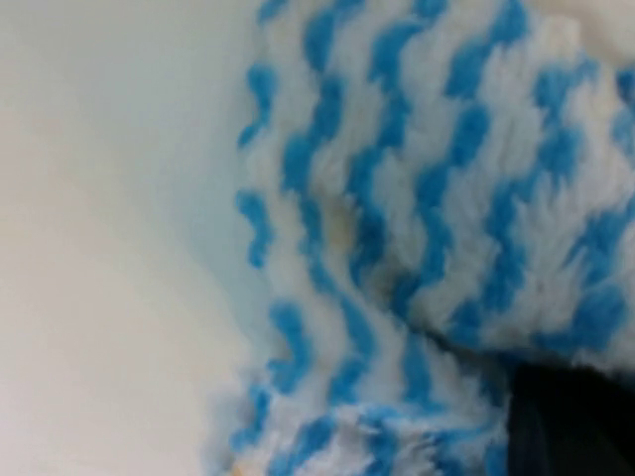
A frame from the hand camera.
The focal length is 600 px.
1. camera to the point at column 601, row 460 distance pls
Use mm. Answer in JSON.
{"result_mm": 81}
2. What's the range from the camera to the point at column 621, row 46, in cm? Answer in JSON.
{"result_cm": 11.3}
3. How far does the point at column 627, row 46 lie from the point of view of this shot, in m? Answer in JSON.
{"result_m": 0.113}
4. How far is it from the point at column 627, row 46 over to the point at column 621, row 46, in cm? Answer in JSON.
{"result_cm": 0.1}
